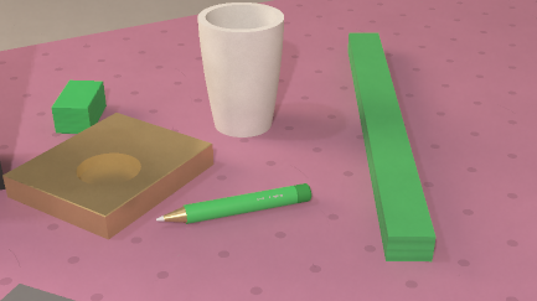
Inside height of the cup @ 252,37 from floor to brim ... 7.0 centimeters
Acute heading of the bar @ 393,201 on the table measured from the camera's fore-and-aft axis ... 1°
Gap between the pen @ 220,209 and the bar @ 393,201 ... 3.6 centimeters
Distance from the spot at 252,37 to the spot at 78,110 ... 12.3 centimeters
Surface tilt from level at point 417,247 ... 90°
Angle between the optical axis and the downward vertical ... 61°
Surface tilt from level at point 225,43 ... 88°
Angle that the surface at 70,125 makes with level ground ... 90°
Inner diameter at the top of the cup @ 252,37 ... 4.4 centimeters
